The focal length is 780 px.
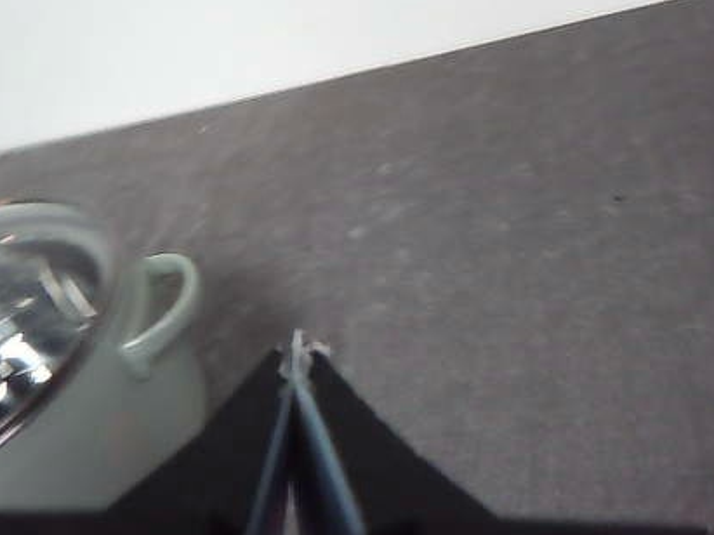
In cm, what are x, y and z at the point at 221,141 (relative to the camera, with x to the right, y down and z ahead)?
(-13.4, -12.5, 76.2)

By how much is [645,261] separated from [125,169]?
0.505 m

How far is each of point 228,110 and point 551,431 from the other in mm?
520

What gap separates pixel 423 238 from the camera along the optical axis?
1.853ft

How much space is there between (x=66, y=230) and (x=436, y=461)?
0.807ft

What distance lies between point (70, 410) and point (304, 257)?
0.264m

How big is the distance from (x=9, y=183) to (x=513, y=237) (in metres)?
0.566

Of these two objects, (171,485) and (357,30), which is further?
(357,30)

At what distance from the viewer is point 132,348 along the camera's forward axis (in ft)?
1.223

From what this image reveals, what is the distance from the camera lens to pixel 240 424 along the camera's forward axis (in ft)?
0.326

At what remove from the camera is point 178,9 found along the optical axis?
0.769 metres

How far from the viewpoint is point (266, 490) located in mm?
95

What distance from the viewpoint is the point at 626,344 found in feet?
1.466

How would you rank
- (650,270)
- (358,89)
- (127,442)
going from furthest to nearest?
(358,89) → (650,270) → (127,442)

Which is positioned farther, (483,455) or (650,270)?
(650,270)

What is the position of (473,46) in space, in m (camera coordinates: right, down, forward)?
(0.114, -0.217, 0.765)

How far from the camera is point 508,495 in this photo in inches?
15.68

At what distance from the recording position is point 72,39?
2.621ft

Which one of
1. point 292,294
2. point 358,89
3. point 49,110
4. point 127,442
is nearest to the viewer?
point 127,442

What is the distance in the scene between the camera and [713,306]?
45.0 cm

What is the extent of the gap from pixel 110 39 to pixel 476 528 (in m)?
0.825

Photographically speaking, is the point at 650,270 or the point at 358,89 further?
the point at 358,89

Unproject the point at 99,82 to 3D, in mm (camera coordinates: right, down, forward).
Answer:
(-281, -202, 829)
